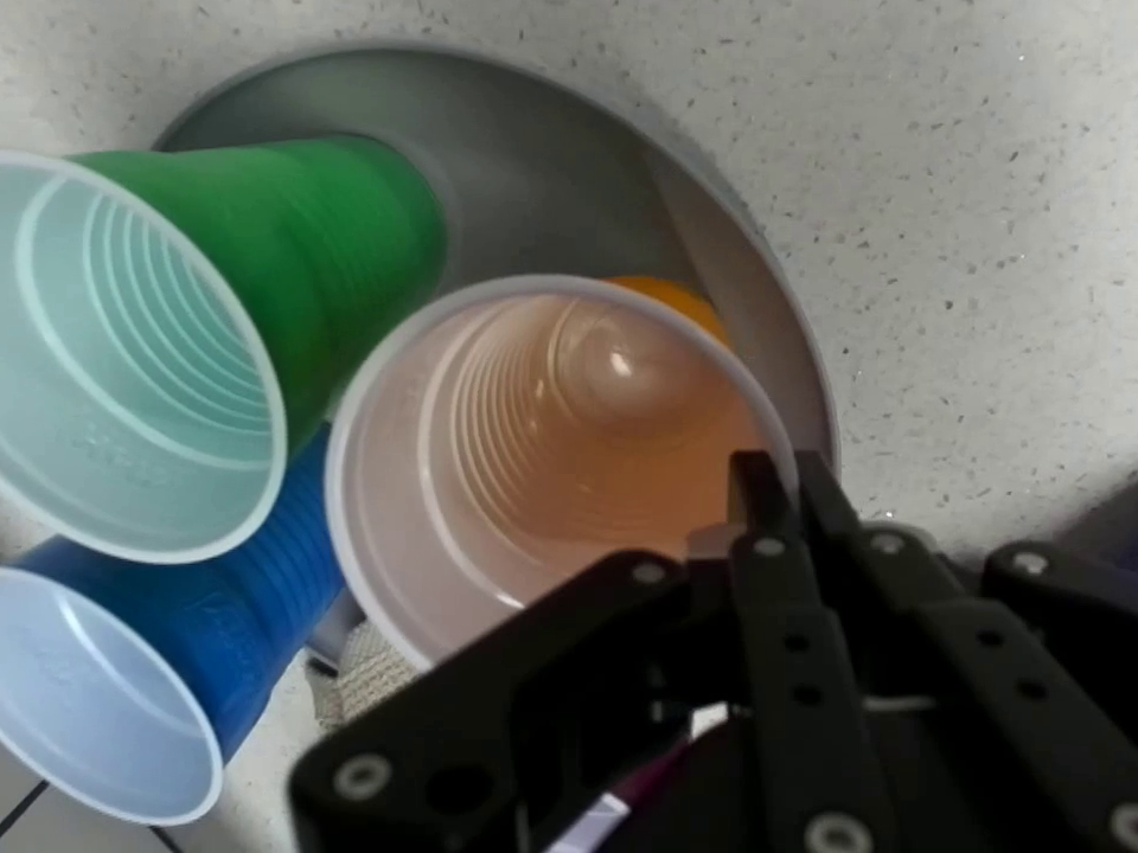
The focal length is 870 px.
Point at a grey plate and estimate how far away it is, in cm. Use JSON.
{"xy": [574, 197], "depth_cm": 25.6}
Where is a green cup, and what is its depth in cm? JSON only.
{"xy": [147, 297], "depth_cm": 23.4}
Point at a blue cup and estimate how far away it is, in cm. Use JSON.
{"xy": [142, 688], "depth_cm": 28.3}
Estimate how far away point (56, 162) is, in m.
0.157
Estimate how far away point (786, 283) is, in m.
0.245
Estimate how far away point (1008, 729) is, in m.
0.081
